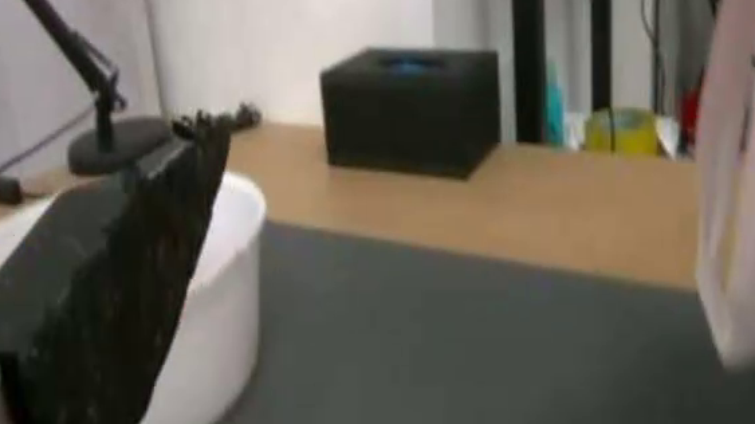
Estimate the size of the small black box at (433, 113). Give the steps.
True size ≈ 22.6 cm
Endpoints: (324, 111), (499, 115)
Size in the image = √((499 - 324)² + (115 - 111)²) = 175 px
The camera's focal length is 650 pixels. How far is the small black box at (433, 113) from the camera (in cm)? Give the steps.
Distance = focal length · true size / size in the image = 650 · 22.6 / 175 = 83.9 cm
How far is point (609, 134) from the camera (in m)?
1.107
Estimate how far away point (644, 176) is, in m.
0.746
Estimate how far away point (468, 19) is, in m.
1.000
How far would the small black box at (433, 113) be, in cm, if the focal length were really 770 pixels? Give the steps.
Distance = focal length · true size / size in the image = 770 · 22.6 / 175 = 99.4 cm
